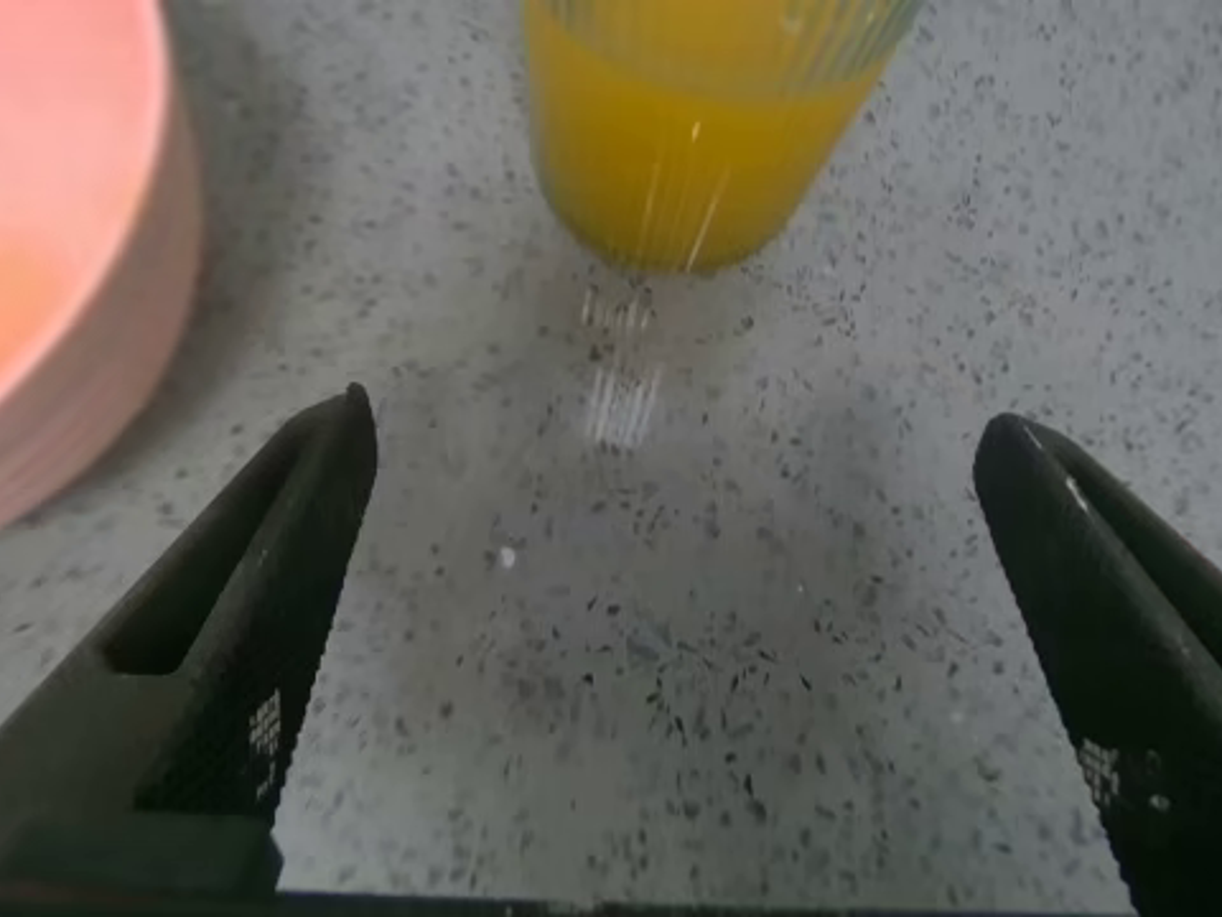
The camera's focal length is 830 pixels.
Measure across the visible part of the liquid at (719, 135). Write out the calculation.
Physical size ~ 6.5 cm
Endpoints: (535, 135), (841, 135)
Size in pixels = 841 - 535 = 306 px
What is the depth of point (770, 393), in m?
0.198
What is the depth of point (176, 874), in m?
0.059
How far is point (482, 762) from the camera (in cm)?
16.7
